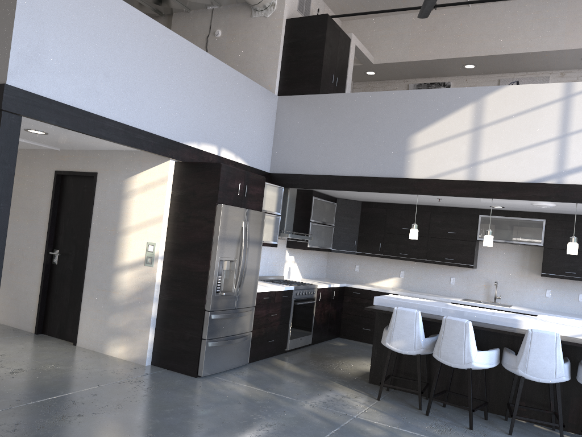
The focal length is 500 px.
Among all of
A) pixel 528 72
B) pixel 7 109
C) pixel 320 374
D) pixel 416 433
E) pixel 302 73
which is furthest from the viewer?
pixel 528 72

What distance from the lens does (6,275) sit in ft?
21.5

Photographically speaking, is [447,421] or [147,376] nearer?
[447,421]

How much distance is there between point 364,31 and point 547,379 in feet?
21.1

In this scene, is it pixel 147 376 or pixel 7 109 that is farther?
pixel 147 376

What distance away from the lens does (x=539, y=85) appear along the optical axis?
5554 mm

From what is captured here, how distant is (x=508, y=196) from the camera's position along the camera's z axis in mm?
5585

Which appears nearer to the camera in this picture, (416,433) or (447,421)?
(416,433)

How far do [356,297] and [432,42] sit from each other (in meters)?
4.28

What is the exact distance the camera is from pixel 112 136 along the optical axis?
4.63m

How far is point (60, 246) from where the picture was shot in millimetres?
6177

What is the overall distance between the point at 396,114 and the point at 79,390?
4646 mm

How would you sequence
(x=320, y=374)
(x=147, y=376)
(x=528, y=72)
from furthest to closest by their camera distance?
(x=528, y=72)
(x=320, y=374)
(x=147, y=376)

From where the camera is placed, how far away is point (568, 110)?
17.7 feet

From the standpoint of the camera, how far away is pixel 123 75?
4.71m

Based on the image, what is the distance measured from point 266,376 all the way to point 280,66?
4.30m

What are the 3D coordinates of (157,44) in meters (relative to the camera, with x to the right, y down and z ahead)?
(-1.34, -1.82, 5.05)

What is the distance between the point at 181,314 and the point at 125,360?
86 cm

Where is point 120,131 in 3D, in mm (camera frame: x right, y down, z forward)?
(-1592, -881, 4699)

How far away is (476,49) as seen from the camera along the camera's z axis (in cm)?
775

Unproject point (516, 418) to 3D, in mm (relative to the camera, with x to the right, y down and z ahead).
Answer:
(2182, 1859, 4880)

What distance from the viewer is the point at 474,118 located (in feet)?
19.2

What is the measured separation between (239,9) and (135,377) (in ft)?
18.0
